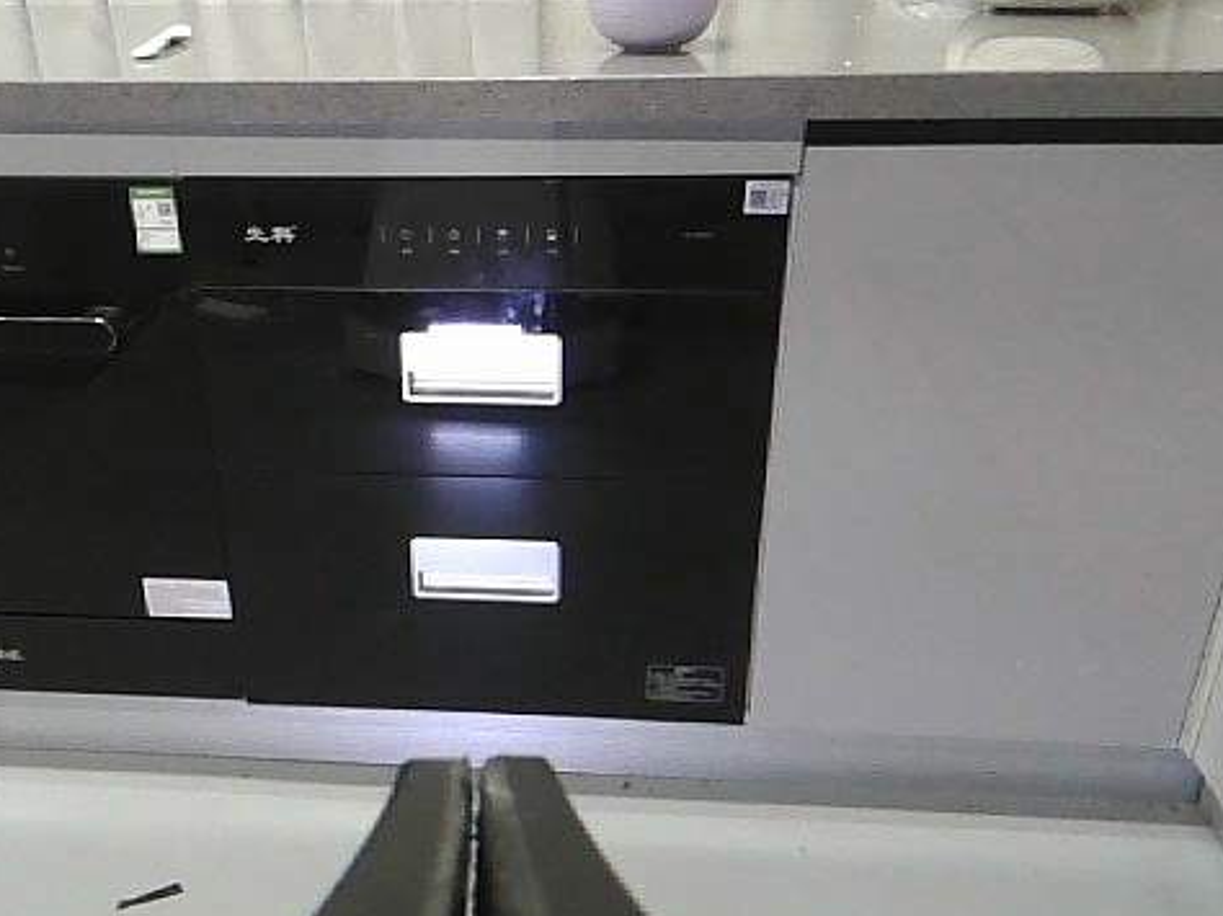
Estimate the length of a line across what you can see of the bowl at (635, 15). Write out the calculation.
Actual size ≈ 11.2 cm
Opposite edges: (592, 15), (710, 15)
Size in the image = 710 - 592 = 118 px
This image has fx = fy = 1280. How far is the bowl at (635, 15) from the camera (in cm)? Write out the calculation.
Depth = focal length × actual size / size in the image = 1280 × 11.2 / 118 = 121.5 cm
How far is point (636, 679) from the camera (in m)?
1.463
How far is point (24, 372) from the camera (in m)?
1.353
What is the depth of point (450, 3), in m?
1.696
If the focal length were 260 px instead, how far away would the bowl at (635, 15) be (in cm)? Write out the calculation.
Depth = focal length × actual size / size in the image = 260 × 11.2 / 118 = 24.7 cm
